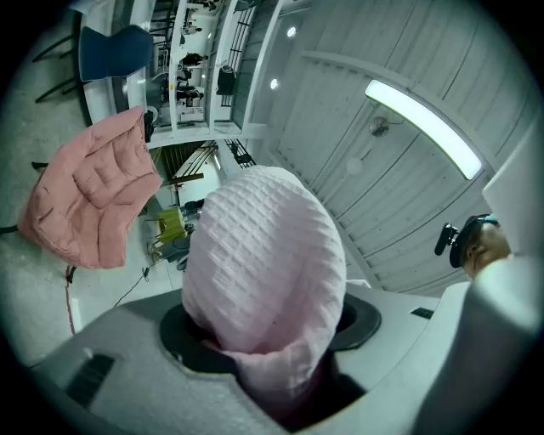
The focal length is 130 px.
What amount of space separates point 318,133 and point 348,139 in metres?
0.50

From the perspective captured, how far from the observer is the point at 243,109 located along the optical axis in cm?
130.7

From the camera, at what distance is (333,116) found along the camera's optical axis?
1.38 m

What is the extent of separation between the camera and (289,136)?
214.9cm

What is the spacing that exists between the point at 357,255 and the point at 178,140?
2.98 m

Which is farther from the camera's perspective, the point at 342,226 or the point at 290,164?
the point at 290,164

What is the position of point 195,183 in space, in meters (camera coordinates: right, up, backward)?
(-3.034, 1.290, -4.619)

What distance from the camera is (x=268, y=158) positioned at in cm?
268.4

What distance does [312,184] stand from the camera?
2054 mm

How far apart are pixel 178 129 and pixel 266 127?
1.50 m

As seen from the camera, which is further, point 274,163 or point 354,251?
point 274,163

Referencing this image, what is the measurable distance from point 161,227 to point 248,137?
2276 millimetres

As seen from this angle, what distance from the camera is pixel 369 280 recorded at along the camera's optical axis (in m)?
1.42

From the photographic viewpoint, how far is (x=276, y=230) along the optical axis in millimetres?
72

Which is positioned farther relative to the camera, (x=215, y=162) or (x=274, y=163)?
(x=215, y=162)

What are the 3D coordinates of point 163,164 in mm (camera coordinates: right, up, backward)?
(-3204, 1511, -2989)

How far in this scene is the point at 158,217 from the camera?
191.6cm
